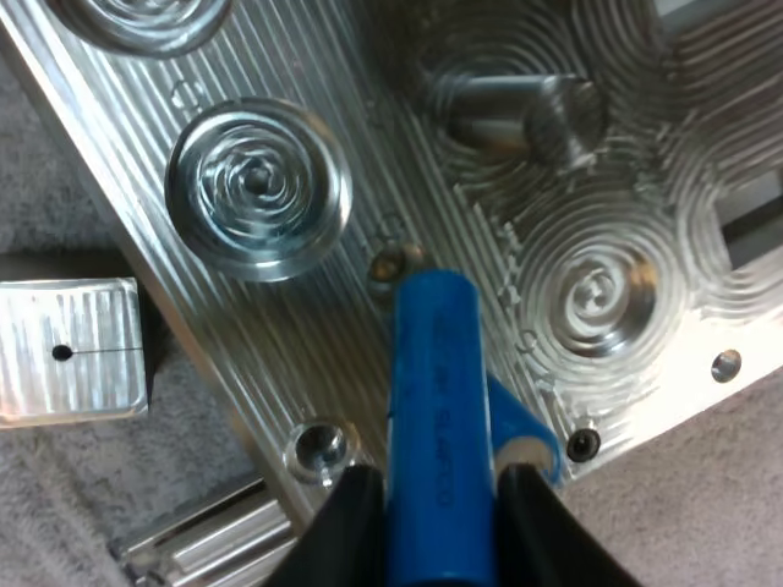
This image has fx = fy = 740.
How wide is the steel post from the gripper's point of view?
1.6cm.
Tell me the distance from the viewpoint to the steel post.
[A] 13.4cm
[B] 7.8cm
A
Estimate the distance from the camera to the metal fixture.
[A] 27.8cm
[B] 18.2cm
B
